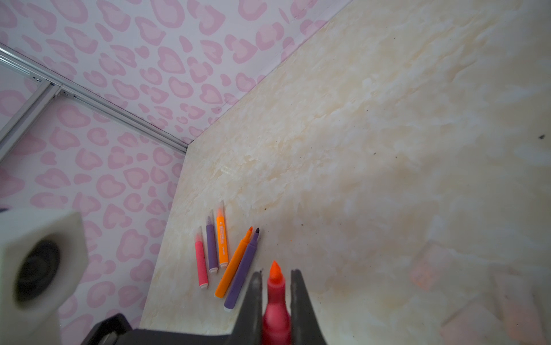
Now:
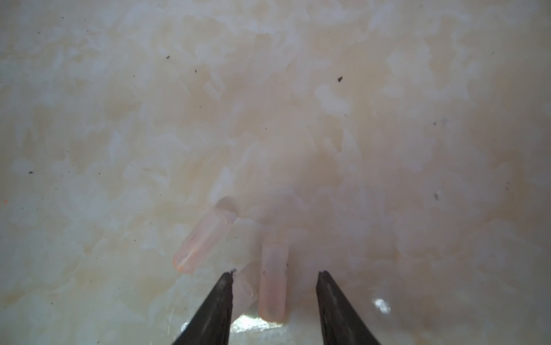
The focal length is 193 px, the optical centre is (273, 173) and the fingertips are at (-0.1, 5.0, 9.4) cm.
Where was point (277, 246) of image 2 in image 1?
[511, 276]
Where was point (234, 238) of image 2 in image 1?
[459, 270]
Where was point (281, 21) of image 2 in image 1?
[461, 112]
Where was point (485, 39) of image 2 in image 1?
out of view
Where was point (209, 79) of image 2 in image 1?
[408, 160]
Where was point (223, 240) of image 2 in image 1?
[448, 271]
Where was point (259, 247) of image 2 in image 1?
[490, 278]
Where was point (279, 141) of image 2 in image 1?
[487, 192]
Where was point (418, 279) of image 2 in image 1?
out of view
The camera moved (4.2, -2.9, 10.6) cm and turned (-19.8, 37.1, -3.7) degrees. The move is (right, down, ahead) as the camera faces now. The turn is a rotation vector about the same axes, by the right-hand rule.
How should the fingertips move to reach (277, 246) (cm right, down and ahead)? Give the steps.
In image 1: (511, 276)
Lens distortion: small
With the camera's turn undone = (511, 276) rotated by (19.8, -37.1, 3.7) degrees = (310, 186)
Disparity in y = 186 - 246 = -60 px
Pixels from centre = 186 - 173 = 13 px
Depth = (focal length * move down - pixels from centre * move ahead) / disparity = (193 * (-2.9) - 13 * 10.6) / (-60) = (-559.7 - 137.8) / (-60) = -697.5 / (-60) = 11.6 cm
Right of the camera ~ 0.2 cm
Down from the camera ~ 4.1 cm
From the fingertips = (right, down, depth) - fingertips = (0.2, 4.1, 11.6) - (-0.1, 5.0, 9.4) = (0.3, -0.9, 2.2) cm
If I closed now, would that point be between the fingertips? no
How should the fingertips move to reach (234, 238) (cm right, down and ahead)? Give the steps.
In image 1: (459, 270)
Lens distortion: small
With the camera's turn undone = (459, 270) rotated by (19.8, -37.1, 3.7) degrees = (287, 185)
Disparity in x = 287 - 234 = 53 px
Pixels from centre = 287 - 273 = 14 px
Depth = (focal length * move right - pixels from centre * move ahead) / disparity = (193 * 4.2 - 14 * 10.6) / 53 = (810.6 - 148.4) / 53 = 662.2 / 53 = 12.5 cm
Right of the camera ~ -2.5 cm
Down from the camera ~ 3.9 cm
From the fingertips = (right, down, depth) - fingertips = (-2.5, 3.9, 12.5) - (-0.1, 5.0, 9.4) = (-2.4, -1.1, 3.1) cm
If I closed now, would that point be between the fingertips? no
